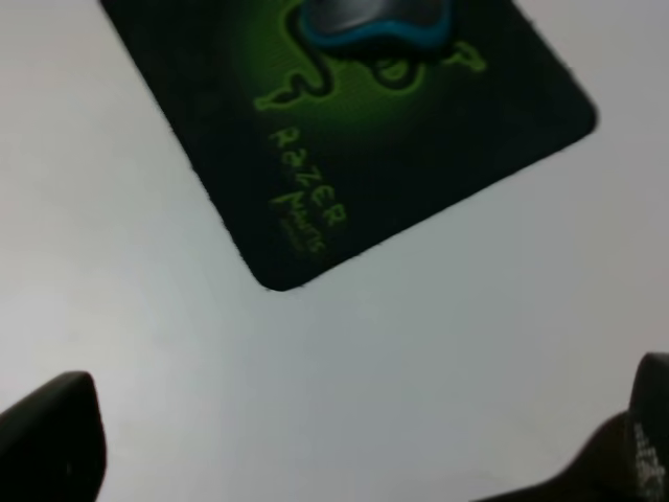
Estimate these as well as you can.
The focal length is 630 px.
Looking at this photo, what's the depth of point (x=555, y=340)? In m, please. 0.37 metres.
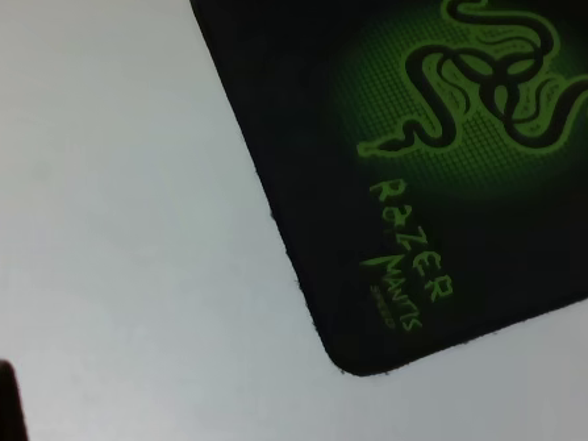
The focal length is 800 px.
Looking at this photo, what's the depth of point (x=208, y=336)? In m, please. 0.38 metres.
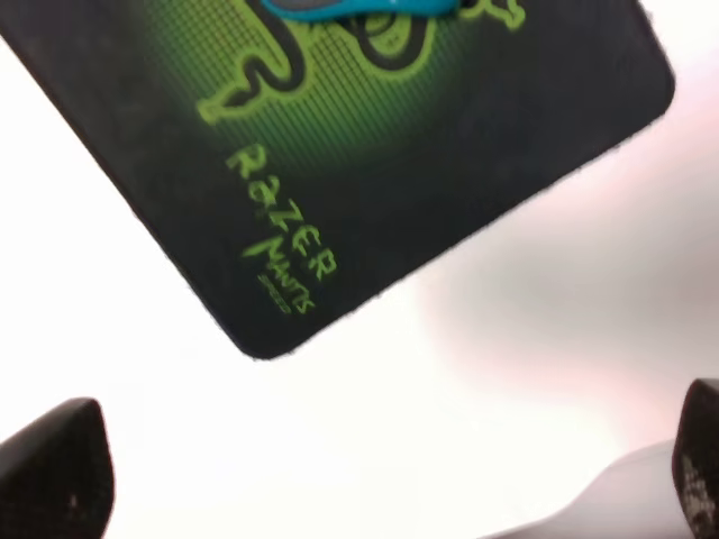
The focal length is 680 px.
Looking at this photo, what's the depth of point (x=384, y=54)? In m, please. 0.32 metres.
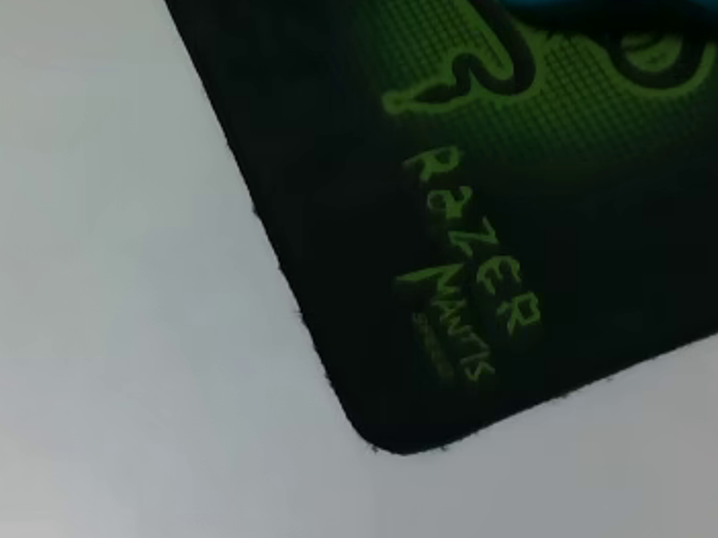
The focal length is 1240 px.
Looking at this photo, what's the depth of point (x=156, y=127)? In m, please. 0.43 metres.
